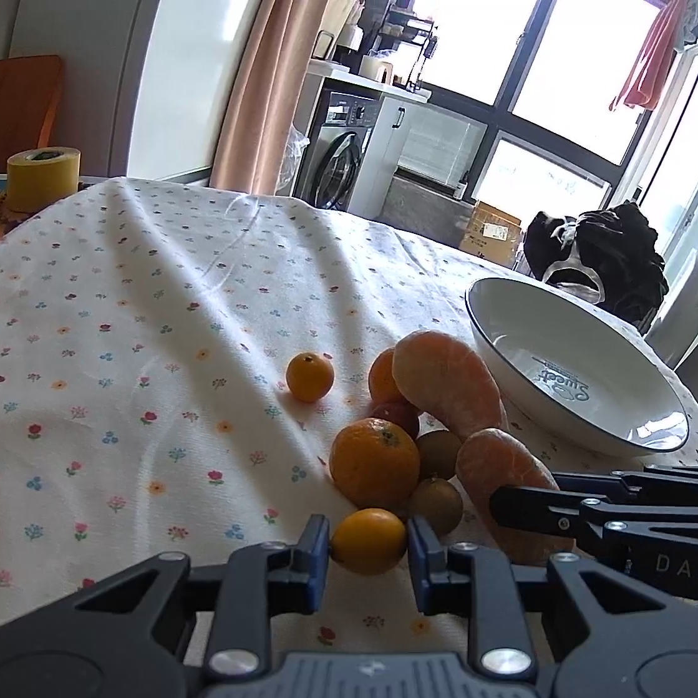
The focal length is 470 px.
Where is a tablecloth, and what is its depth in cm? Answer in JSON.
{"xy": [126, 350], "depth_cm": 22.5}
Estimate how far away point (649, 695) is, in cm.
4.6
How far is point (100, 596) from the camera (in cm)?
7.3
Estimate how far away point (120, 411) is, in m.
0.19
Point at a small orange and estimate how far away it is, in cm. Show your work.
Position in the image: (368, 540)
Endpoints: (368, 508), (368, 576)
Apparent span = 576 - 508 = 68 px
Actual span ≈ 2.0 cm
Depth = focal length × actual span / apparent span = 470 × 2.0 / 68 = 13.8 cm
